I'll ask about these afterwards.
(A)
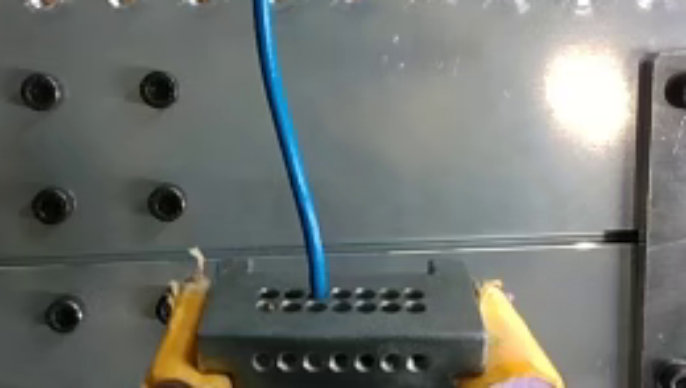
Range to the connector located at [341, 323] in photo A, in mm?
Depth: 114 millimetres.
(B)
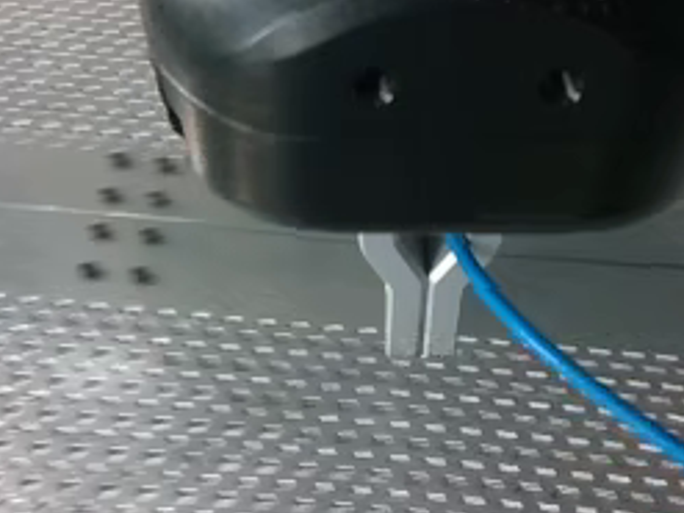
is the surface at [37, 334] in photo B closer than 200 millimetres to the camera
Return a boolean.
False
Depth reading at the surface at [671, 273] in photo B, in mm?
Estimated at 539 millimetres.
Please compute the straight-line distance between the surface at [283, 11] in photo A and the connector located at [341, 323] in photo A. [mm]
Around 117 millimetres, point to point.
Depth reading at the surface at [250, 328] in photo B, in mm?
Roughly 499 millimetres.
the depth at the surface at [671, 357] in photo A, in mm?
Its depth is about 226 millimetres.
